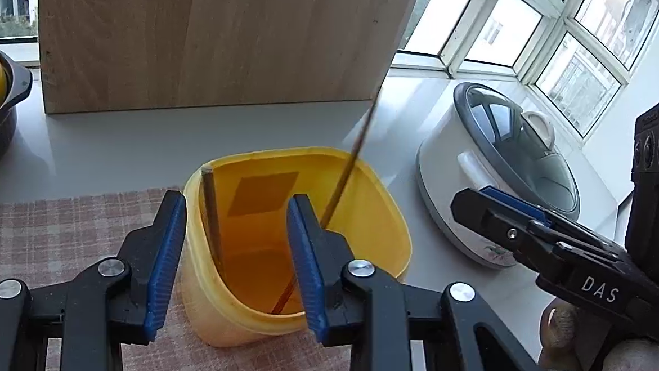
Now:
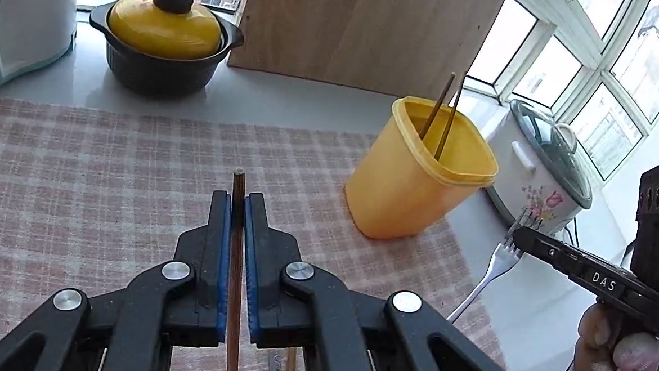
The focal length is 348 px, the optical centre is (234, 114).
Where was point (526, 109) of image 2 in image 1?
[476, 95]
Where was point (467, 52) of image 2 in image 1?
[388, 29]
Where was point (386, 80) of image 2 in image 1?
[271, 87]
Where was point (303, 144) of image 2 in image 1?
[124, 217]
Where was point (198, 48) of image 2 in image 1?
out of view
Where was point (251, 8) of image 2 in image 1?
[46, 39]
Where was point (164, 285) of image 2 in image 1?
on the gripper
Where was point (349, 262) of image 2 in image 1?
out of view
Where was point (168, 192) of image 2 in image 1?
out of view
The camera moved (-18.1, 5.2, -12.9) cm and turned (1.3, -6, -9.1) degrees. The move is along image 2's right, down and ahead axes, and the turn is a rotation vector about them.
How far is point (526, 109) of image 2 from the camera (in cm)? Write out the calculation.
In image 1: (476, 95)
Lens distortion: too large to triangulate
Estimated depth ≈ 51.0 cm
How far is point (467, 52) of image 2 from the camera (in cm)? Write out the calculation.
In image 1: (388, 29)
Lens distortion: too large to triangulate
Estimated depth ≈ 62.6 cm
